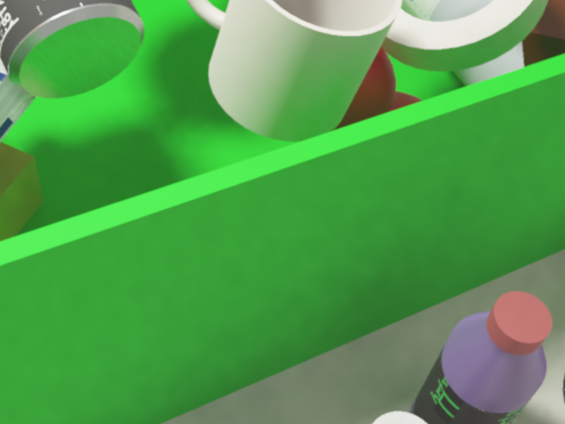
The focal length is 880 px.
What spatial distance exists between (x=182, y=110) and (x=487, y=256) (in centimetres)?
26.2

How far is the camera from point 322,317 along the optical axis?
531 mm

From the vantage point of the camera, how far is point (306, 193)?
409 millimetres

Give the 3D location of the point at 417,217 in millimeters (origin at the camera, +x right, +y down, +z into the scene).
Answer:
(74, 3, 487)

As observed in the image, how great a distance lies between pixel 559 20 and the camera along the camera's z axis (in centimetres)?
60.5

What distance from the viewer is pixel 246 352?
20.35 inches

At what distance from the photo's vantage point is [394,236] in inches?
19.35

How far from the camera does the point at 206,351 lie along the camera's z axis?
0.49m

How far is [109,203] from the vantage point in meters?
0.63

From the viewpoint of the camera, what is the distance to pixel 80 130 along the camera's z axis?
0.67 meters

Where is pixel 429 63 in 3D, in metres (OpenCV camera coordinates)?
(0.091, -0.091, 0.542)

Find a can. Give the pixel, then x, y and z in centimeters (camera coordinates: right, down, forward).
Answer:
(47, 0), at (-11.3, -10.1, 42.1)
